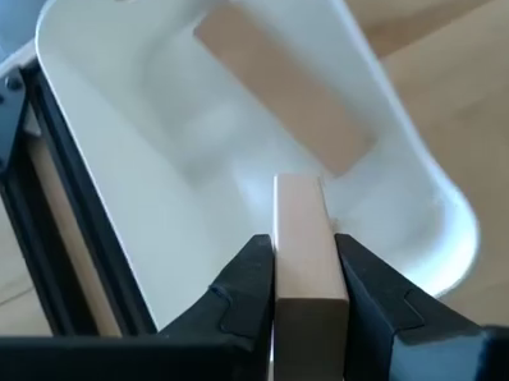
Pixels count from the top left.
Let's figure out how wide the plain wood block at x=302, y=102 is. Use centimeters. My estimate is 3.1 cm.
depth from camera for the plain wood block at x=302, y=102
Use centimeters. 23.7 cm from the camera.
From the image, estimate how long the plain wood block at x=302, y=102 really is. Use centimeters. 12.4 cm, roughly.
